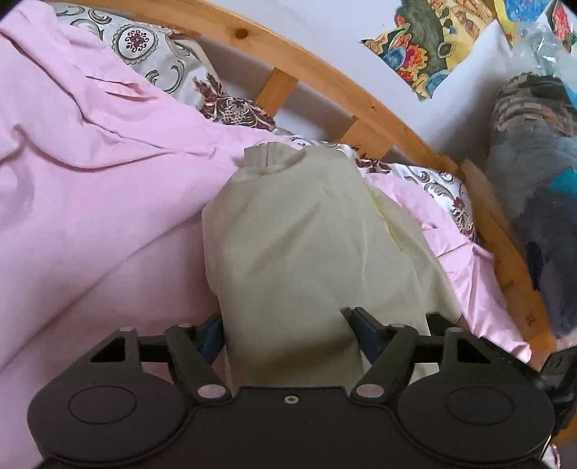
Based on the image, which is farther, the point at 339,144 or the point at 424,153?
the point at 424,153

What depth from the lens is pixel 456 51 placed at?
0.43 metres

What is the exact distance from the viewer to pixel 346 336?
4.87 inches

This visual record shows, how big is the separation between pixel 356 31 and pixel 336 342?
56.7cm

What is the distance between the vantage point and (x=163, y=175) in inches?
9.51

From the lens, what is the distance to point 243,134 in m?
0.37

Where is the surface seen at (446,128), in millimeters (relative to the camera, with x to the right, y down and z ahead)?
(438, -334, 613)

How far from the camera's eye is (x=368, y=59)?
1.483ft

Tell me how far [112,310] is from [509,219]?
0.73 meters

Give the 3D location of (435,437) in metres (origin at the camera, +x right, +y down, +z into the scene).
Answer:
(0.030, 0.040, 0.038)

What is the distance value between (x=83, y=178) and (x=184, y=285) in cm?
13.4

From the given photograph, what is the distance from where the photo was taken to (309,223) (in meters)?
0.14

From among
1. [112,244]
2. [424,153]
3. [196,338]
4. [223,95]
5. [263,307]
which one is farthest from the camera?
[424,153]

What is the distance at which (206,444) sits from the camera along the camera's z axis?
0.04 metres

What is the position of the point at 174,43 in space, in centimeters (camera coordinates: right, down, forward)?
(-17.5, -30.0, 28.0)

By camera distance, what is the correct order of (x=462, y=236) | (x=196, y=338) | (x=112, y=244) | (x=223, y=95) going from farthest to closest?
1. (x=462, y=236)
2. (x=223, y=95)
3. (x=112, y=244)
4. (x=196, y=338)

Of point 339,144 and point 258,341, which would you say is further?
point 339,144

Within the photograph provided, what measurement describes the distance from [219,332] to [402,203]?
0.44m

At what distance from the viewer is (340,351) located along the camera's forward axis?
0.397 ft

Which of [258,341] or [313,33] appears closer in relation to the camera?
[258,341]

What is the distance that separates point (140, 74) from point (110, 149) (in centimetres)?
13.9

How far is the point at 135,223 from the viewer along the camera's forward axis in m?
0.20

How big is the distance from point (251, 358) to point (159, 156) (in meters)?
0.23
